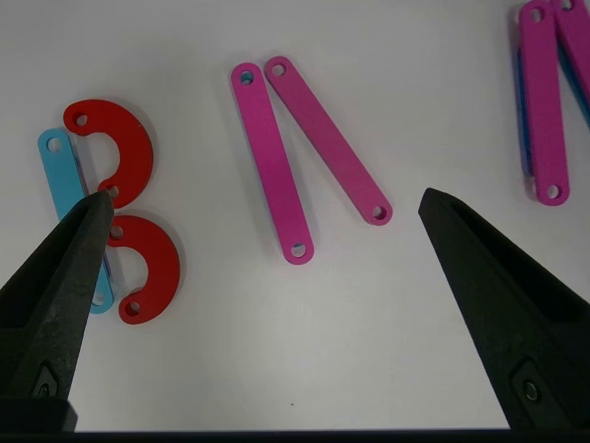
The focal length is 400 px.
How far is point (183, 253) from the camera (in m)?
0.263
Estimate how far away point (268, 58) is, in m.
0.259
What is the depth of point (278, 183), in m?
0.252
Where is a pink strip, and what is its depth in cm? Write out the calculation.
Location: (255, 109)
Opposite edges: (241, 63), (302, 263)
Size in the image = √((302 - 241)² + (263 - 63)²) = 209 px
Physical size ≈ 13.3 cm
Depth = focal length · physical size / size in the image = 400 · 13.3 / 209 = 25.5 cm
